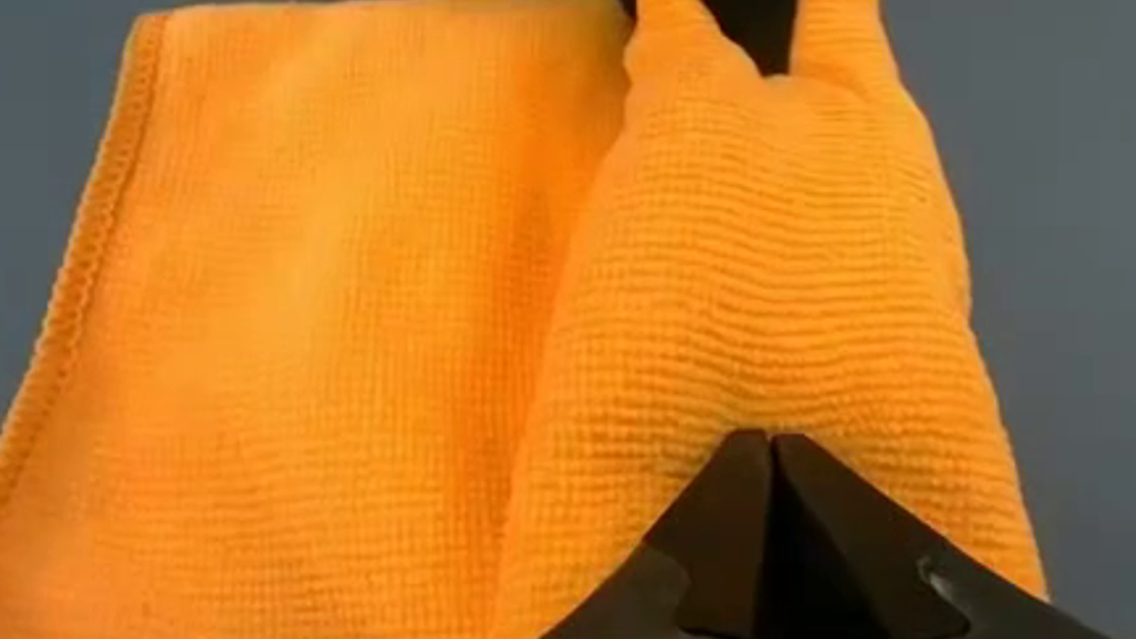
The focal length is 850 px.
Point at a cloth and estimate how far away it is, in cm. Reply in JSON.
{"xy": [495, 251], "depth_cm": 14.1}
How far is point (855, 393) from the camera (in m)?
0.109
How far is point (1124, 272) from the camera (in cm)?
14.3
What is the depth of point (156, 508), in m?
0.125
